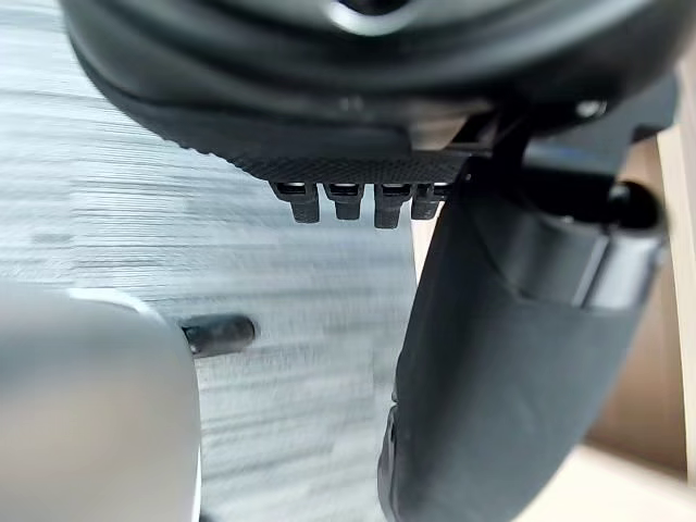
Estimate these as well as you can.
What is the depth value of the spot at pixel (145, 368) (cm)?
=> About 15.4 cm
In terms of depth, which comes first from the camera: the spot at pixel (414, 413) or the spot at pixel (44, 326)?
=> The spot at pixel (414, 413)
What's the camera's distance to the spot at pixel (46, 269) (cm)?
=> About 46.6 cm
From the camera, how far is the spot at pixel (298, 417) (cm)?
=> About 60.2 cm
Please tell me the depth of the spot at pixel (389, 323) as seen from the camera. Give it in cm.
=> About 70.3 cm
